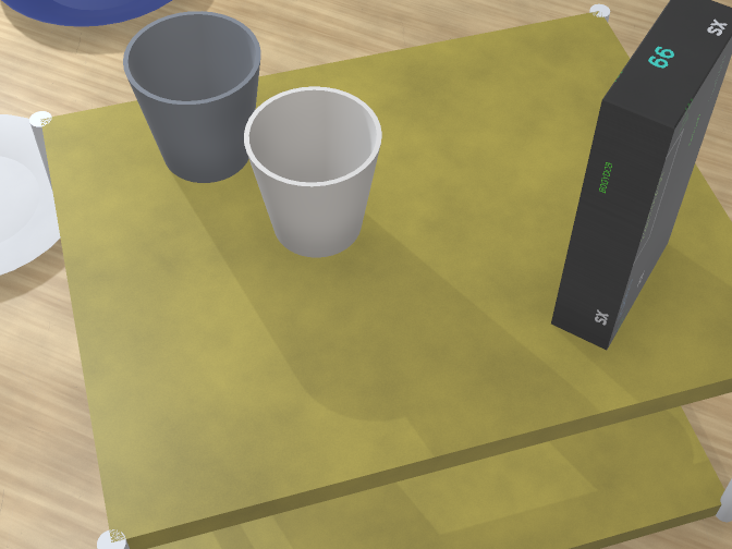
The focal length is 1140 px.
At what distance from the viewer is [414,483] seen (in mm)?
824

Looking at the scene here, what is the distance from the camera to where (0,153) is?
1035mm

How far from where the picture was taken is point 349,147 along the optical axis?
70.0cm

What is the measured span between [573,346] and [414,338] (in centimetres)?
9.3

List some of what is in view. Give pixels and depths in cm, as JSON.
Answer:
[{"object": "cup", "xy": [193, 73], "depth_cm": 74.5}, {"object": "box", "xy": [643, 163], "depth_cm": 54.2}]

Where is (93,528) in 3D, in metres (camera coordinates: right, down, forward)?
(-0.195, 0.182, 0.822)

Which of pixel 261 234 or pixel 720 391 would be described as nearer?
pixel 720 391

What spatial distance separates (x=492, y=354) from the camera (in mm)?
662

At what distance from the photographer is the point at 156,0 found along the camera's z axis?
1146 millimetres

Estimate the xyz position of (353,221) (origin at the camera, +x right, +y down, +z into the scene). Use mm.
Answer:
(-7, -32, 686)

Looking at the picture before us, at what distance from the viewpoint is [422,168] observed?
749 mm

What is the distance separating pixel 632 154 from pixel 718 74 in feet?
0.241

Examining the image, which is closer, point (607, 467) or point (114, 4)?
point (607, 467)

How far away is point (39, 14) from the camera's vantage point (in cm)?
112.8

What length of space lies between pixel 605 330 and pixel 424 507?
0.231 meters

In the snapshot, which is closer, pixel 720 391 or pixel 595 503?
pixel 720 391

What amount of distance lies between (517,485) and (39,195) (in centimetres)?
48.9

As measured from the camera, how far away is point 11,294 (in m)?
0.947
